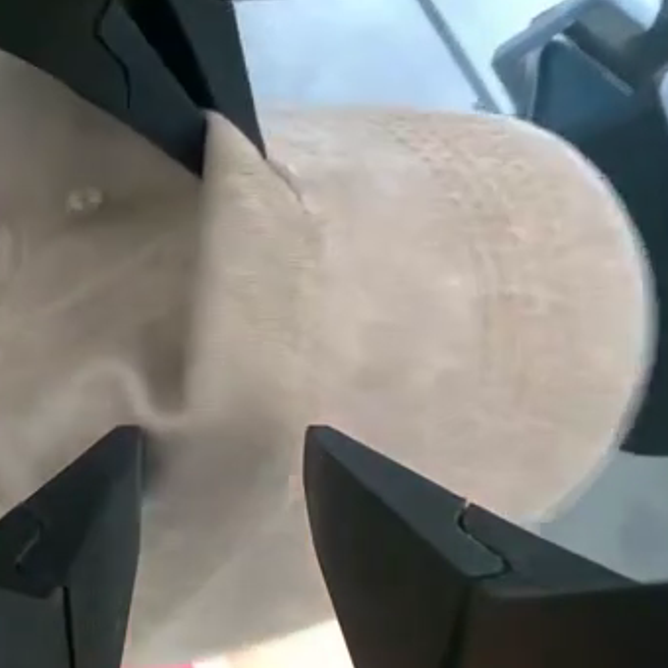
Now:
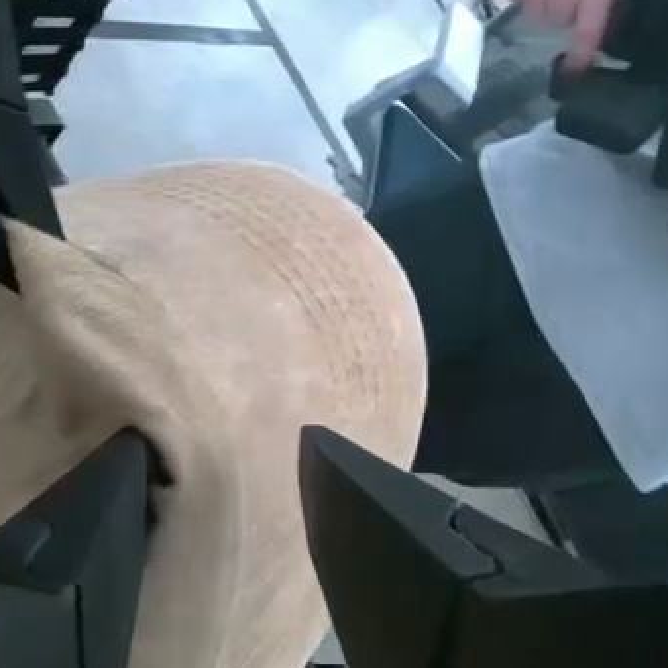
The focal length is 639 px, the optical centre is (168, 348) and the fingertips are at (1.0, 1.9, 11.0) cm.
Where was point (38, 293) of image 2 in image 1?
[213, 188]
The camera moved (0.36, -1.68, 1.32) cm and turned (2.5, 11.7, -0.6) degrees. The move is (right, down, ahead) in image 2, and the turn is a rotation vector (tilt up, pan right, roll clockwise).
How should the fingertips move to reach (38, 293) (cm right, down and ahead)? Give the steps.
Match in image 1: (213, 188)
Lens distortion: small
Without the rotation = (213, 188) rotated by (-2.5, -11.7, 0.6) degrees = (84, 216)
Disparity in y = 216 - 293 = -77 px
Pixels from centre = 216 - 348 = -132 px
Depth = (focal length * move down - pixels from centre * move ahead) / disparity = (639 * (-1.68) - (-132) * 1.32) / (-77) = (-1073.52 - (-174.24)) / (-77) = -899.28 / (-77) = 11.7 cm
Right of the camera = (x - centre x) * depth / focal length = (38 - 168) * 11.7 / 639 = -2.4 cm
Down from the camera = (y - centre y) * depth / focal length = (293 - 348) * 11.7 / 639 = -1.0 cm
Offset = (right, down, depth) - fingertips = (-2.4, -1.0, 11.7) - (1.0, 1.9, 11.0) = (-3.4, -2.9, 0.7) cm
Is that point where the fingertips would close? no
